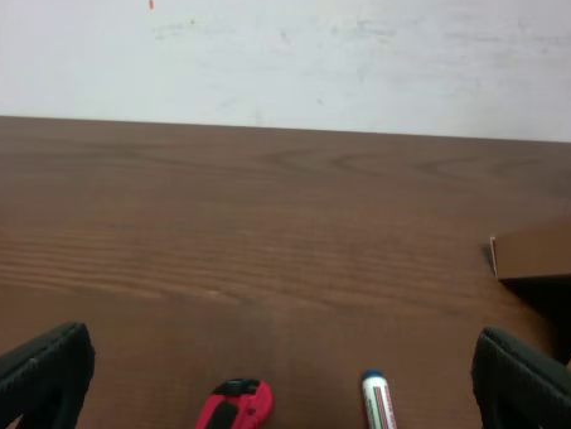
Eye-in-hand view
How far to the side of the end effector does the red utility knife lie (centimeters)? 2.3 to the left
wrist view, fingers at the red utility knife, up or down? down
depth of the red utility knife
(in centimeters) Just the number. 24.0
